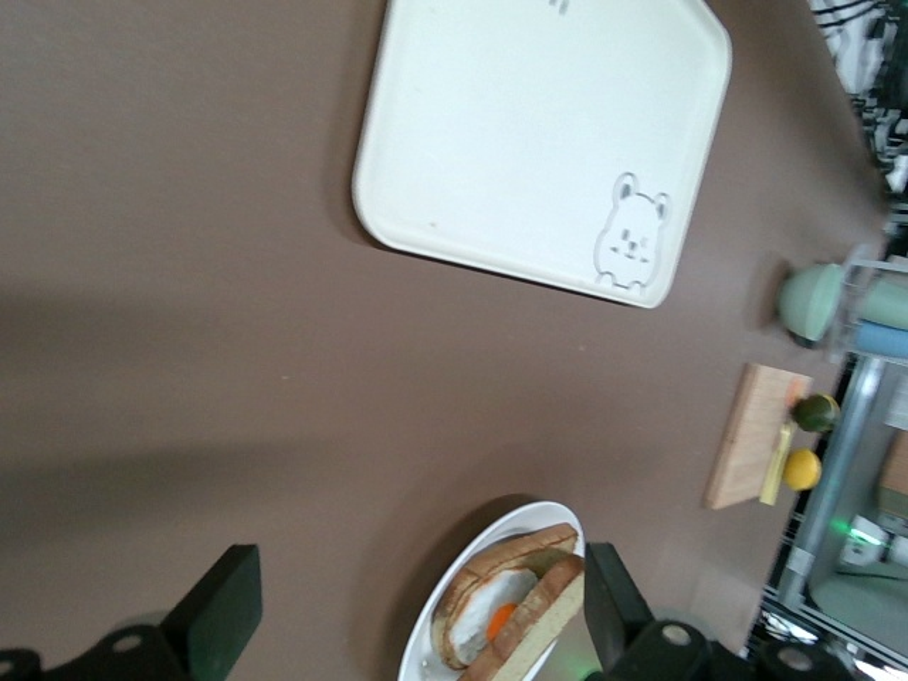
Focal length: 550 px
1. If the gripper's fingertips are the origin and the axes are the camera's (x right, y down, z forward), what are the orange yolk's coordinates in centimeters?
(4.7, 15.7, 28.6)
